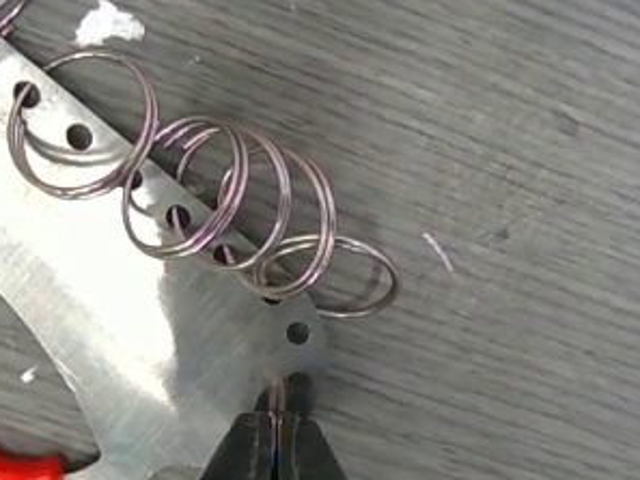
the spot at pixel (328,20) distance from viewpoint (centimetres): 13
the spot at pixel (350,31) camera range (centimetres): 13
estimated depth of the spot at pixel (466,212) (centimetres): 14
